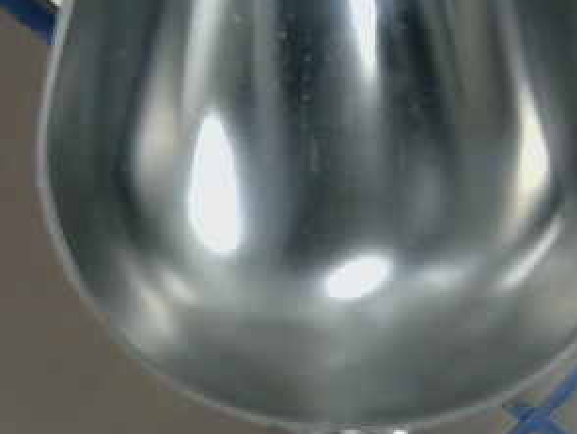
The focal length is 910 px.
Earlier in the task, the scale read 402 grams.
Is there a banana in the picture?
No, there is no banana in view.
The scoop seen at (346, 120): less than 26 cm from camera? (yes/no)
Yes
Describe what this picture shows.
A shiny, curved metal object with a rounded edge fills most of the view, above a brownish surface with strips of blue tape near the corners.
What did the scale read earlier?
402 grams
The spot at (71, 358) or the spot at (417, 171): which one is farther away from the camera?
The spot at (71, 358)
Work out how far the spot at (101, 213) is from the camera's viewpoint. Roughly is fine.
Approx. 13 cm
